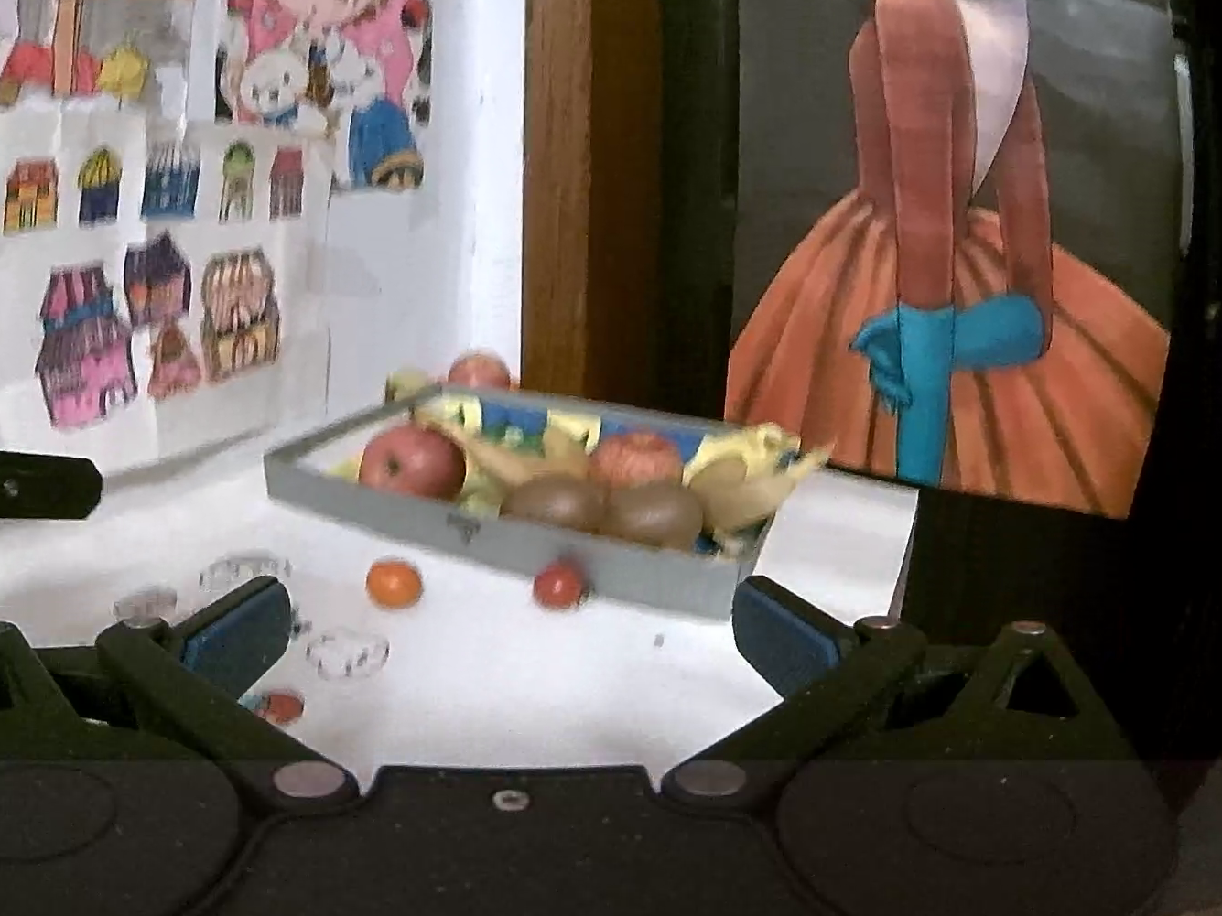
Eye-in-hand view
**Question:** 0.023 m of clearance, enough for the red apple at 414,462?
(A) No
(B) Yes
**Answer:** (A)

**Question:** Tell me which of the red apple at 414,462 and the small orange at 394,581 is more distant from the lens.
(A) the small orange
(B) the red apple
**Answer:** (B)

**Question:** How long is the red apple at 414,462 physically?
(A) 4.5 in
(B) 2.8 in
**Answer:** (B)

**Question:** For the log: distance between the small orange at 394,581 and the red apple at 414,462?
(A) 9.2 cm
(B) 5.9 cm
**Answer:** (A)

